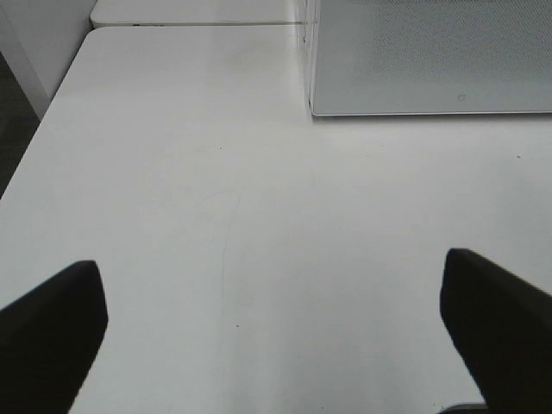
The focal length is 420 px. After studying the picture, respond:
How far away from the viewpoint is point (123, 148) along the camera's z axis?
52.3 cm

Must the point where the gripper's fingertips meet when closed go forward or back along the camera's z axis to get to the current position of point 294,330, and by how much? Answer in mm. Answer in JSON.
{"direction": "forward", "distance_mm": 245}

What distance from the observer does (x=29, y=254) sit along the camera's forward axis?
424mm

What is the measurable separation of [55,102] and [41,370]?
577 mm

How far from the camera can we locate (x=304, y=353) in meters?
0.35

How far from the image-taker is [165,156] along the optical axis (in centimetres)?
51.2

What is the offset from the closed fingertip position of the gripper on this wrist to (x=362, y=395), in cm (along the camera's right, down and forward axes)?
(6.8, 12.8, 21.1)

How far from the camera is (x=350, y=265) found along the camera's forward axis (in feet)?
1.34

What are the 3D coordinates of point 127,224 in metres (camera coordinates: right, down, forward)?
(-0.153, 0.038, 0.445)

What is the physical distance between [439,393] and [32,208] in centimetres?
43.3

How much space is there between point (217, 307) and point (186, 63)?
0.40 metres

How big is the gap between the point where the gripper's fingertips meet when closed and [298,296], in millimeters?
276

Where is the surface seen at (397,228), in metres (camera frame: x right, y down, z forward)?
(0.125, 0.042, 0.434)

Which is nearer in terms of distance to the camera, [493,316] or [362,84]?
[493,316]

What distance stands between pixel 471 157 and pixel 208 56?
1.312 feet

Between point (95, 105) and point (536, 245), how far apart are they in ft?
1.80

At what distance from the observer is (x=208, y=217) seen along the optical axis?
1.473ft

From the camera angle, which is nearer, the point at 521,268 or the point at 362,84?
the point at 521,268

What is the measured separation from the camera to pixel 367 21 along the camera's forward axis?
436 mm

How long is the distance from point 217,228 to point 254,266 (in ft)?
0.20

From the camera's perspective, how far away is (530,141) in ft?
1.67

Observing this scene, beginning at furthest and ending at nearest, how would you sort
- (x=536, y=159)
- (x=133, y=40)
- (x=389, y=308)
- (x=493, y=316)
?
(x=133, y=40) → (x=536, y=159) → (x=389, y=308) → (x=493, y=316)

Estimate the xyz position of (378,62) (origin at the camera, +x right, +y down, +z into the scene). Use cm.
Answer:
(11.5, -13.9, 47.3)

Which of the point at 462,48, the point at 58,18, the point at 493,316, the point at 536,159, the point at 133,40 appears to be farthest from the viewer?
the point at 133,40

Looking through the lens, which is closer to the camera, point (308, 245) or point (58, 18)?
point (308, 245)

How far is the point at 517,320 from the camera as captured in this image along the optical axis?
9.0 cm

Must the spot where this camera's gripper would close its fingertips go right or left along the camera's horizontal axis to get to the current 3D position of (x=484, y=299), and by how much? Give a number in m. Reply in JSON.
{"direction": "right", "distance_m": 0.049}
